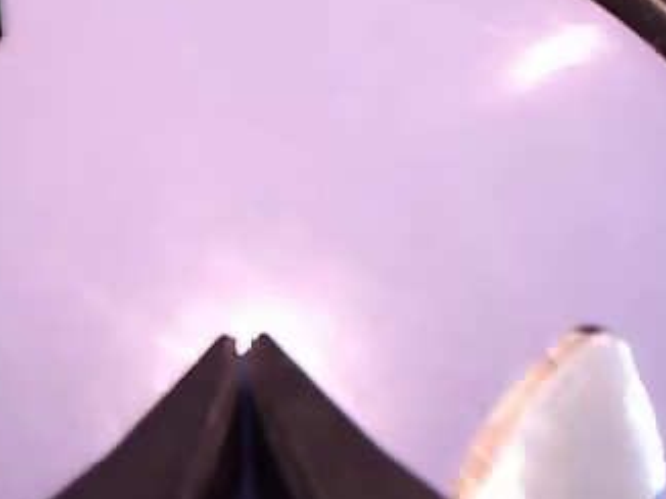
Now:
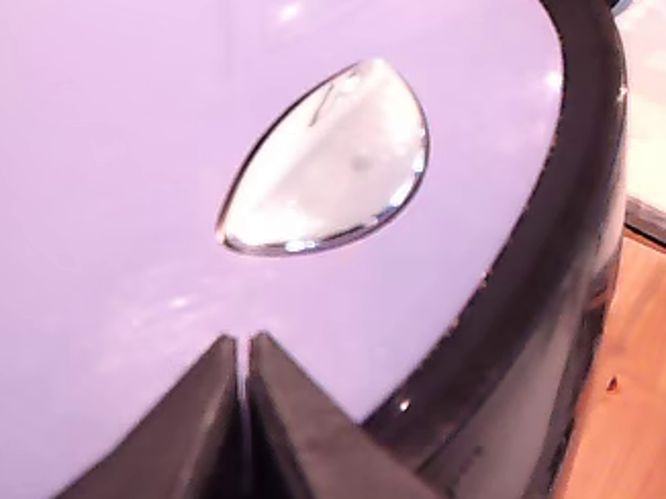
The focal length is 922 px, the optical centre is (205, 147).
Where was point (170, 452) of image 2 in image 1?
on the gripper
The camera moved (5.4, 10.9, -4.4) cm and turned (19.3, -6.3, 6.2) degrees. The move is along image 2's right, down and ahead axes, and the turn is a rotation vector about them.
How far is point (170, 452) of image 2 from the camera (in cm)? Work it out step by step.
In image 1: it moves with the camera, so can't triangulate
Estimated depth ≈ 9.6 cm
